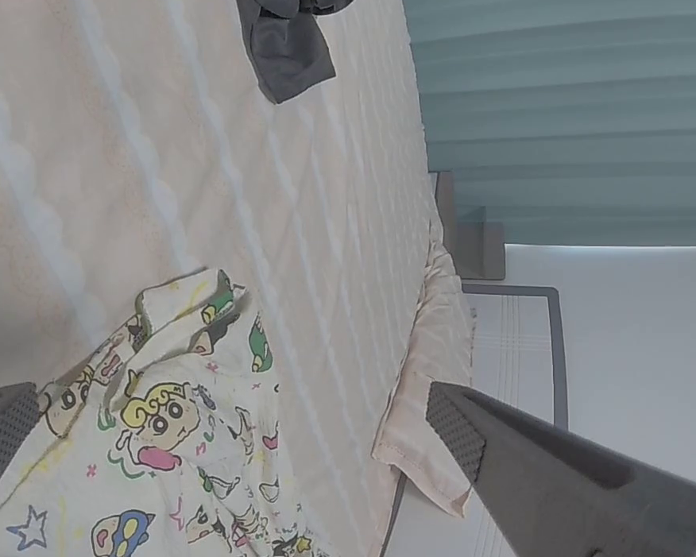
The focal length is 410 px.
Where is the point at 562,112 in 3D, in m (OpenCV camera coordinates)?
(0.828, -0.569, 1.430)

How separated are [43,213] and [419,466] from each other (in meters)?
1.00

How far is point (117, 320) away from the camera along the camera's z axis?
0.21 meters

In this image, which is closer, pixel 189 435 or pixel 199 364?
pixel 189 435

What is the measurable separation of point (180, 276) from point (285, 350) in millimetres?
180

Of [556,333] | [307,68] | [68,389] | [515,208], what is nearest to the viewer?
[68,389]

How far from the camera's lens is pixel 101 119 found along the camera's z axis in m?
0.18

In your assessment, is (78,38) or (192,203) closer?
(78,38)

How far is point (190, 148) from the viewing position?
24.6 cm

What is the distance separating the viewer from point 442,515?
3.527 ft

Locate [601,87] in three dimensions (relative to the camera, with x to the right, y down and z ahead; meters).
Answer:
(0.946, -0.620, 1.325)

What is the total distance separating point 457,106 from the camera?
1521 millimetres

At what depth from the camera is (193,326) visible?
242 mm

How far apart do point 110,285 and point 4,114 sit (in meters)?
0.11

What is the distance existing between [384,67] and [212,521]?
2.584ft

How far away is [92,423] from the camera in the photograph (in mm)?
180

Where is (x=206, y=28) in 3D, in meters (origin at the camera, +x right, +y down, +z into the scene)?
(-0.095, -0.180, 0.248)

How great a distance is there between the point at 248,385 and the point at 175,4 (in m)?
0.28

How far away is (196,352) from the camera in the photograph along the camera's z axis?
0.802ft

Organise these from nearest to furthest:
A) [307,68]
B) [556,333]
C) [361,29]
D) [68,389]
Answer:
1. [68,389]
2. [307,68]
3. [361,29]
4. [556,333]

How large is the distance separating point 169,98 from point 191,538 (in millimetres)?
315

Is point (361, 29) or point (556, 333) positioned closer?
point (361, 29)

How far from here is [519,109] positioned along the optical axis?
146.8cm
